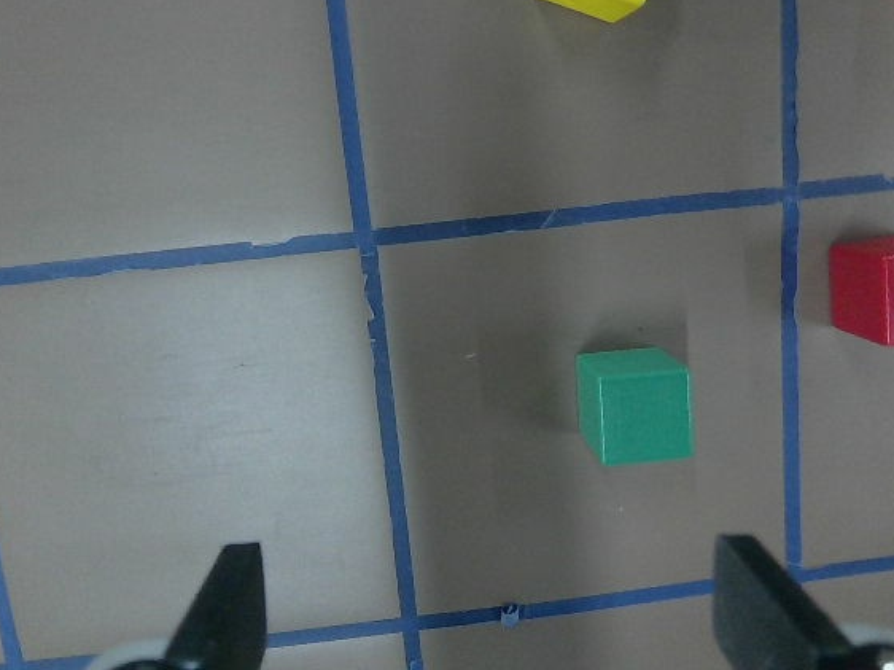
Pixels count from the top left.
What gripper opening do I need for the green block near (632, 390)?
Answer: About 2.3 in.
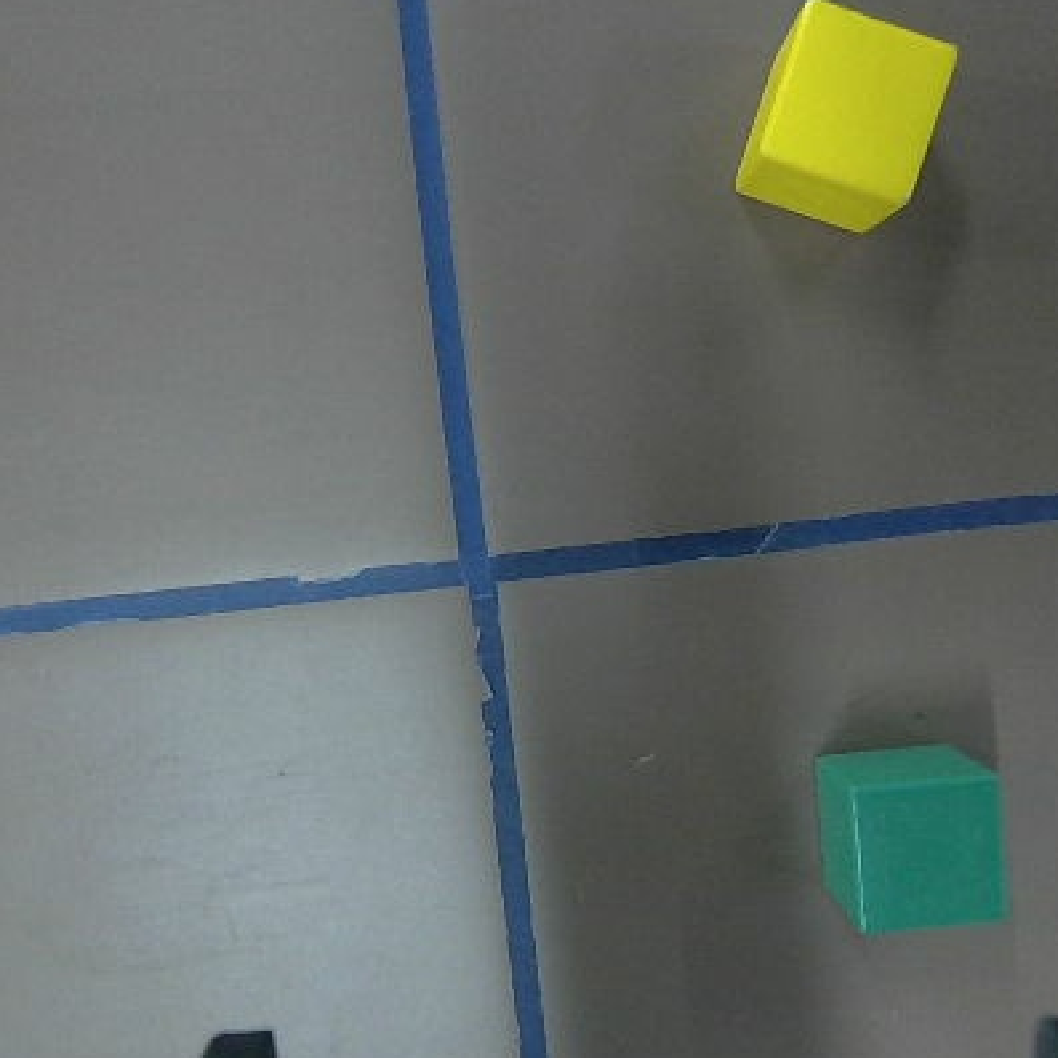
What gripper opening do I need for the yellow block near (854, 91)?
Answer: About 2.1 in.
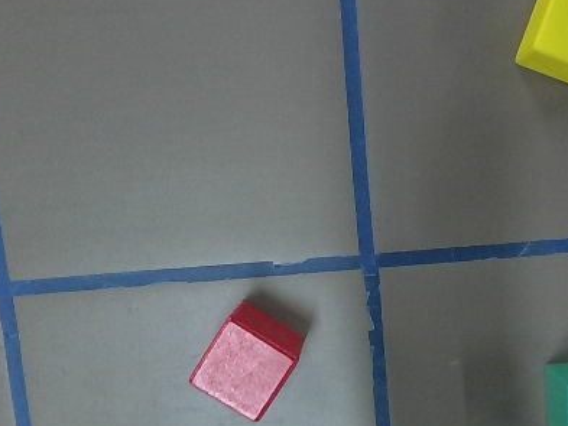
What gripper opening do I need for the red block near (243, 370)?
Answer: About 1.9 in.
